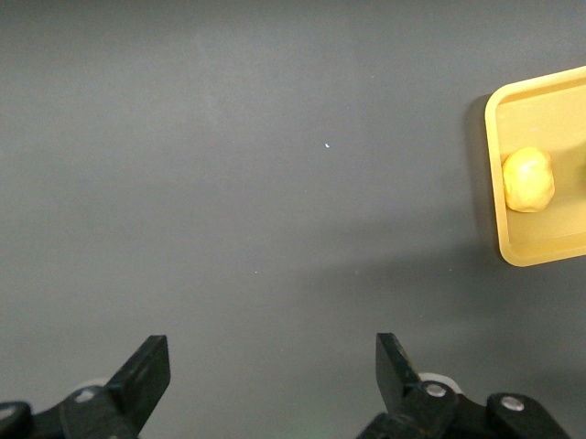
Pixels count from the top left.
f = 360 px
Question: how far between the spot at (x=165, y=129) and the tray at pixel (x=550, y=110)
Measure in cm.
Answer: I'd say 55.5 centimeters.

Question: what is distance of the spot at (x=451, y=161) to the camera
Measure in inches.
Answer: Somewhere near 20.5 inches.

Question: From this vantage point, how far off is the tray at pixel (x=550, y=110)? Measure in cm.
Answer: That's 49.8 centimeters.

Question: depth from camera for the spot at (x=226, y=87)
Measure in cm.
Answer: 50.7 centimeters from the camera.

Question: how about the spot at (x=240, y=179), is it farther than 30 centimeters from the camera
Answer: Yes

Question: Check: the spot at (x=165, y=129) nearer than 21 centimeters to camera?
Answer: No

